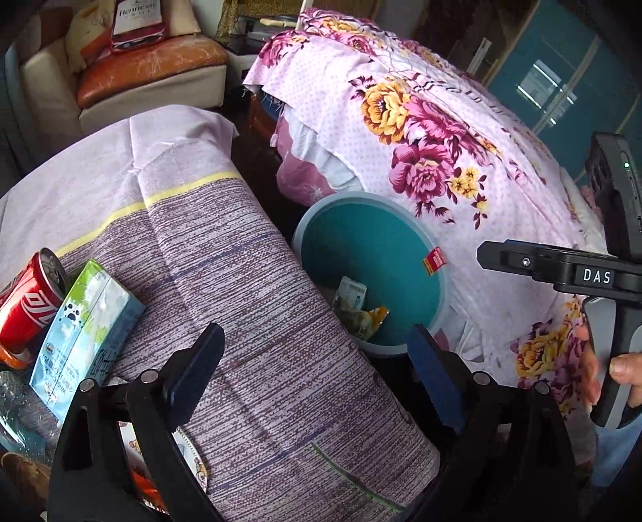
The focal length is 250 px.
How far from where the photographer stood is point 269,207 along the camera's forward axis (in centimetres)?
85.6

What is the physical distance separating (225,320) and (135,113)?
98.5cm

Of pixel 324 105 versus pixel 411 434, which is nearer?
pixel 411 434

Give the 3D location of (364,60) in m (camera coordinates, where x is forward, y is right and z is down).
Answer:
(0.401, 0.111, -0.444)

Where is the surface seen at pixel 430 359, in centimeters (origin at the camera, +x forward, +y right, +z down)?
(8.6, 4.7, 3.9)

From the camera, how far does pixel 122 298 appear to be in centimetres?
12.8

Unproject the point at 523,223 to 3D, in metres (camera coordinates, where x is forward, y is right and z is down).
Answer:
(0.279, 0.329, -0.059)

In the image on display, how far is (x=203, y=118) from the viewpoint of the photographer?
293 millimetres

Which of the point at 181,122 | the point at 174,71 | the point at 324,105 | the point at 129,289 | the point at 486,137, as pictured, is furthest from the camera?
the point at 174,71

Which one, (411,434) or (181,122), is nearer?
(411,434)

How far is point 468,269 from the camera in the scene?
36.3cm

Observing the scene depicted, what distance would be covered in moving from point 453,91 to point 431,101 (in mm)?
152

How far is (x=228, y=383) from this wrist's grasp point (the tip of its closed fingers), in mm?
86

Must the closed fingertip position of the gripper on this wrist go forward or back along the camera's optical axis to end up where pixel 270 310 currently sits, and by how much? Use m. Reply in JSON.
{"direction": "forward", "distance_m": 0.061}

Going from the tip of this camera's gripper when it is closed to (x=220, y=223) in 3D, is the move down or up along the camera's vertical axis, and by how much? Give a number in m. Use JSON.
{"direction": "up", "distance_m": 0.070}

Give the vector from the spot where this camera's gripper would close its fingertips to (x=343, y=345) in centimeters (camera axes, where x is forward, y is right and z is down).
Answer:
(6.2, 2.4, 3.3)

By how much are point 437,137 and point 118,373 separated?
49.9 cm

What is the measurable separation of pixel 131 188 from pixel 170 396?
235mm

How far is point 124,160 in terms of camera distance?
0.216 meters

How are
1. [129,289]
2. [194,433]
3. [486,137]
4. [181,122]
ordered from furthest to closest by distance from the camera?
[486,137]
[181,122]
[129,289]
[194,433]

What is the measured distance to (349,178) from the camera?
0.504 meters

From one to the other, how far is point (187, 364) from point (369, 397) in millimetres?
154

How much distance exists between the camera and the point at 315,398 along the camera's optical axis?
0.549 feet

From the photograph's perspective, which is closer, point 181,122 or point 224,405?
point 224,405

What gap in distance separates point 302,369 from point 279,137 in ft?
2.129

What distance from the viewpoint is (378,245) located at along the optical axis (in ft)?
1.401

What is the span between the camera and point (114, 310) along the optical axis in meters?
0.123
